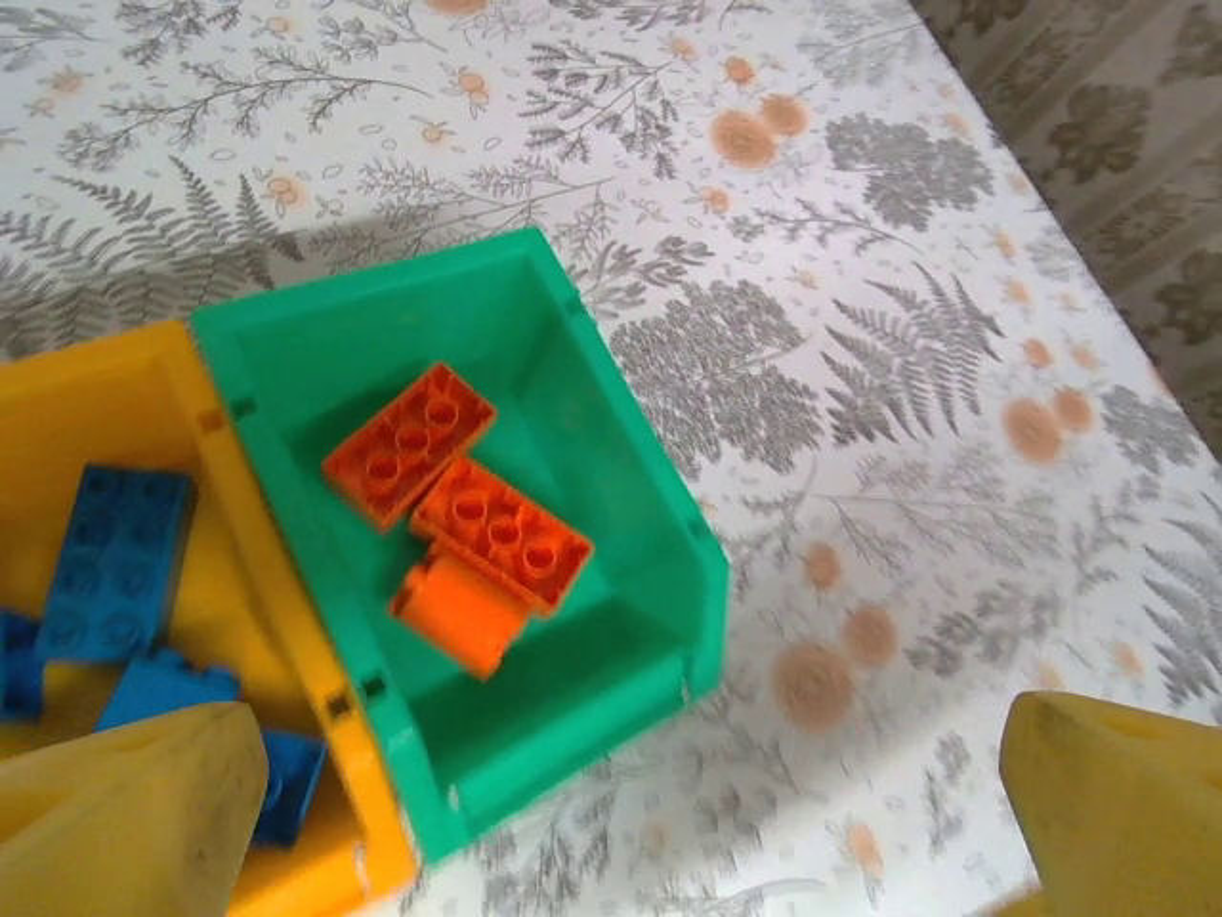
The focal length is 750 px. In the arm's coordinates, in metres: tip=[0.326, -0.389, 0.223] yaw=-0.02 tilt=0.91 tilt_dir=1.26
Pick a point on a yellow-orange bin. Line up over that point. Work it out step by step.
Yellow-orange bin: pixel (134, 402)
Where the gripper would land: (452, 760)
Offset right in the image: about -0.106 m
Offset up in the image: about 0.101 m
Image right, in the arm's axes = (cos(yaw), sin(yaw)) = (cos(-0.02), sin(-0.02)) = (1.000, -0.020)
Image up, in the arm's axes = (-sin(yaw), cos(yaw)) = (0.020, 1.000)
Move = offset right * image right + offset up * image up = -0.106 * (1.000, -0.020) + 0.101 * (0.020, 1.000) = (-0.104, 0.103) m
Goal = tip + move = (0.326, -0.389) + (-0.104, 0.103) = (0.222, -0.286) m
Distance to move = sqrt((-0.104)^2 + 0.103^2) = 0.146 m
Lined up before the move (within 0.02 m)? 0.146 >= 0.02, so no
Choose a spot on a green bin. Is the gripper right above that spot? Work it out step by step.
Green bin: pixel (659, 478)
Where the gripper would land: (452, 760)
Offset right in the image: about 0.057 m
Offset up in the image: about 0.087 m
Image right, in the arm's axes = (cos(yaw), sin(yaw)) = (cos(-0.02), sin(-0.02)) = (1.000, -0.020)
Image up, in the arm's axes = (-sin(yaw), cos(yaw)) = (0.020, 1.000)
Move = offset right * image right + offset up * image up = 0.057 * (1.000, -0.020) + 0.087 * (0.020, 1.000) = (0.059, 0.086) m
Goal = tip + move = (0.326, -0.389) + (0.059, 0.086) = (0.385, -0.303) m
Distance to move = sqrt(0.059^2 + 0.086^2) = 0.104 m
Lined up (within 0.02 m)? 0.104 >= 0.02, so no
